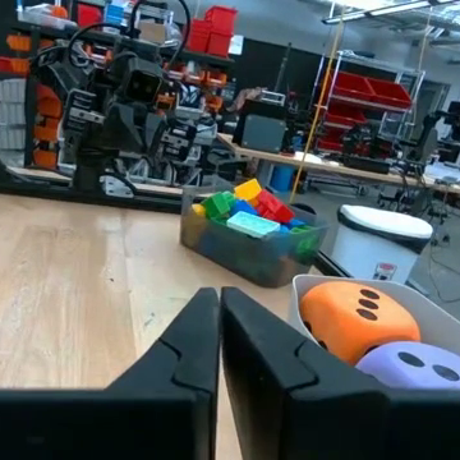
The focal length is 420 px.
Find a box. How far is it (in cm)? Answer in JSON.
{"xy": [275, 257], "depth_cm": 53.9}
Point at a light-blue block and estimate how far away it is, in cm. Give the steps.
Position in the image: (249, 224)
Edge pixels: (230, 218), (273, 232)
Span in pixels = √((273 − 230)² + (232 − 218)²) = 45 px
Real span ≈ 6.4 cm
Depth = focal length × real span / span in pixels = 420 × 6.4 / 45 = 59.7 cm
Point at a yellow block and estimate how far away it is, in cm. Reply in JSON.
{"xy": [247, 191], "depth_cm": 64.2}
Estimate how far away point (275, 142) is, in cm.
243.0
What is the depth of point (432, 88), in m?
5.173
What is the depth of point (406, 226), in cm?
207.1
